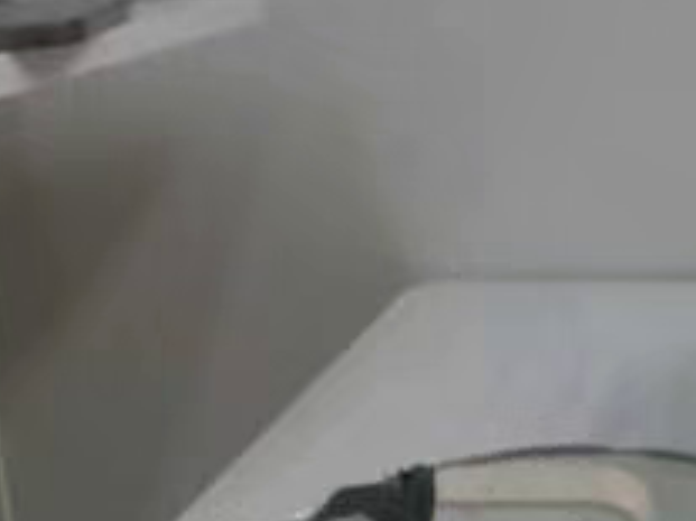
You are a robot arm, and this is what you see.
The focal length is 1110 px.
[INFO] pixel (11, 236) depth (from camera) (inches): 36.5
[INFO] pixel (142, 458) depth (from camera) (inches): 37.5
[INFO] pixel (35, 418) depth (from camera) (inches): 38.5
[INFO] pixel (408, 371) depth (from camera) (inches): 25.4
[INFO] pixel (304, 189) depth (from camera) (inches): 32.3
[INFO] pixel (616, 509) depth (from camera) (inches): 13.9
